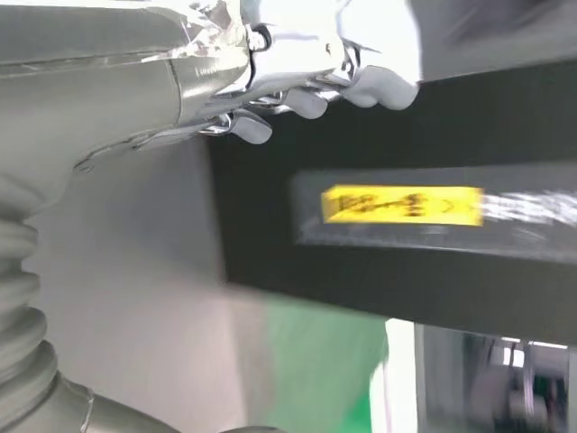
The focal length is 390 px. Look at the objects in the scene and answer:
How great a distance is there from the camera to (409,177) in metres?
0.203

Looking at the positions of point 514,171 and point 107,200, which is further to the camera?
point 107,200

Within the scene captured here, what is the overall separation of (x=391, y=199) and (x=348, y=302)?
0.075 metres

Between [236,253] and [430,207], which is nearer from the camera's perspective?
[430,207]

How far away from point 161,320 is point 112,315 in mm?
38

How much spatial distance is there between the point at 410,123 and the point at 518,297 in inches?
3.99

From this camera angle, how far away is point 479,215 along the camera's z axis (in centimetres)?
18.7

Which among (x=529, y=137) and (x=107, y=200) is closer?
(x=529, y=137)

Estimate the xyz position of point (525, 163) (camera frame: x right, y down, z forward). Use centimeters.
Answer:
(10.7, -2.4, 17.0)

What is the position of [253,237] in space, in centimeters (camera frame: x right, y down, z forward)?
(-2.5, 1.5, 28.3)

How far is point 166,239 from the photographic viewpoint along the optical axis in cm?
27.3

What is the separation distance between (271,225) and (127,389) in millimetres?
140

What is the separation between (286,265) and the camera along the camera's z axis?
0.271m

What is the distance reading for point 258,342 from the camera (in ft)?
1.177

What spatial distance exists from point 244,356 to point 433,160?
0.790 feet

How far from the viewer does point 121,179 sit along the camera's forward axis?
0.245m

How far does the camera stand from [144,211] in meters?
0.259

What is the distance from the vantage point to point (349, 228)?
23.3 centimetres

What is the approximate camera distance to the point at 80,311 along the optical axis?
22.6 cm

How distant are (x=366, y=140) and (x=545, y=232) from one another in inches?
3.87

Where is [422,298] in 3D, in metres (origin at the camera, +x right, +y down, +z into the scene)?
(0.075, 0.046, 0.216)
